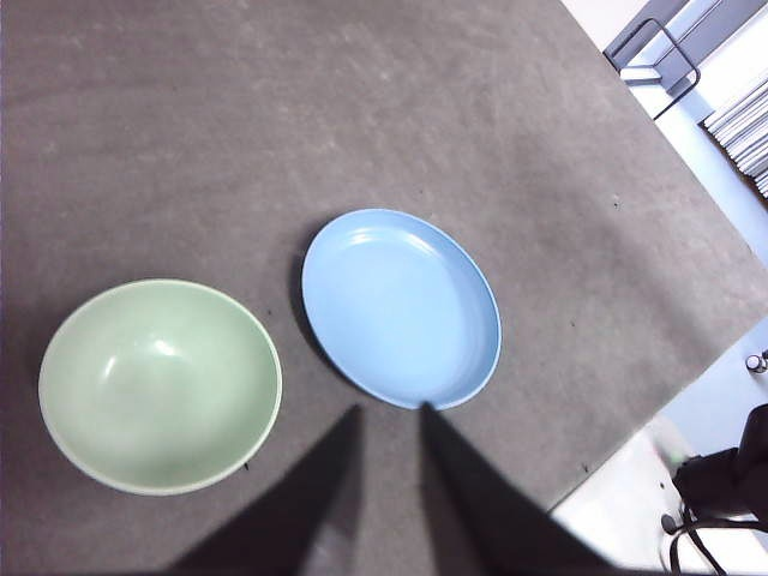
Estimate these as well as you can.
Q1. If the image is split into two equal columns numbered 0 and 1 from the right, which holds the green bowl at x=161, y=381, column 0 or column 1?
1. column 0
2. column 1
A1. 2. column 1

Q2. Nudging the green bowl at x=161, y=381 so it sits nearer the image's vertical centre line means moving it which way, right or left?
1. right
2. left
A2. 1. right

